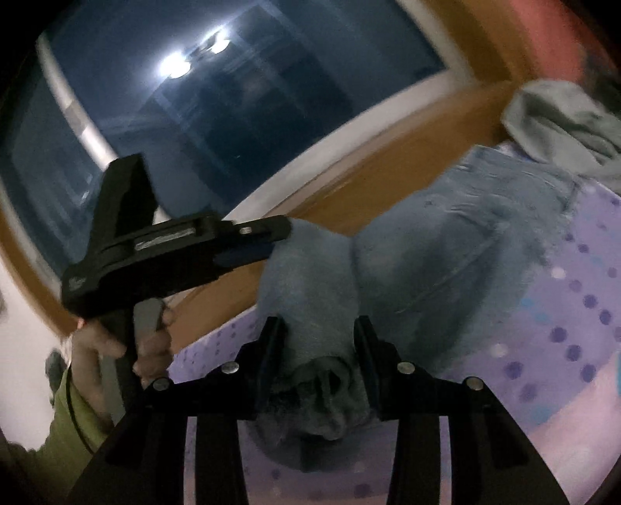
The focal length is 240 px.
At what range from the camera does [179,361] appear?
500 mm

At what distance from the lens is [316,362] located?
0.104 metres

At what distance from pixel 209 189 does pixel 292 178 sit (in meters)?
0.185

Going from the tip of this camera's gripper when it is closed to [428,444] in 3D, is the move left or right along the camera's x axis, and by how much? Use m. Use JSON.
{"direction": "right", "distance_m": 0.028}

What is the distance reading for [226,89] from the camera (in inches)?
15.15

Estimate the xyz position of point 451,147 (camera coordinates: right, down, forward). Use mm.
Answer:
(255, -205, 349)

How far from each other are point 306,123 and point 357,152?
0.388ft

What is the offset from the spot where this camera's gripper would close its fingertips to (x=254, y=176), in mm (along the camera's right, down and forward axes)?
(-121, -208, 338)

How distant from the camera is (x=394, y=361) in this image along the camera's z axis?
0.077m

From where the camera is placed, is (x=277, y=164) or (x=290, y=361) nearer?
(x=290, y=361)

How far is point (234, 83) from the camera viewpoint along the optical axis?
14.98 inches

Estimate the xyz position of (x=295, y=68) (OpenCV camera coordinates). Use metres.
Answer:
(-0.035, -0.386, 0.370)

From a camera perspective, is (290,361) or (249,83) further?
(249,83)

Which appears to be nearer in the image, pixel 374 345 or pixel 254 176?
pixel 374 345

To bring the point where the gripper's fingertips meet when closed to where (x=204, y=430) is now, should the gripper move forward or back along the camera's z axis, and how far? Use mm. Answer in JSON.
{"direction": "back", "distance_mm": 82}

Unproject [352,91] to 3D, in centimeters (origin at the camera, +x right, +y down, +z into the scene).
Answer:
(8.0, -33.6, 39.0)

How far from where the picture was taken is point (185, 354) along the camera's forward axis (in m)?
0.502

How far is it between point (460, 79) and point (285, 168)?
17.94 inches

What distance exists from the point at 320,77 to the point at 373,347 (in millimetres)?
493

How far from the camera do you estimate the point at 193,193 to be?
0.477 metres

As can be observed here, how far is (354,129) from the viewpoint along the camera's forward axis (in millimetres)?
425

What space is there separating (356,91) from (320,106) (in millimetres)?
83

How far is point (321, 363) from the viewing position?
104 mm

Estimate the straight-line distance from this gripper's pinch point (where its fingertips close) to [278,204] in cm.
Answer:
39.3

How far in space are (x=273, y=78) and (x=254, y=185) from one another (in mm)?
238
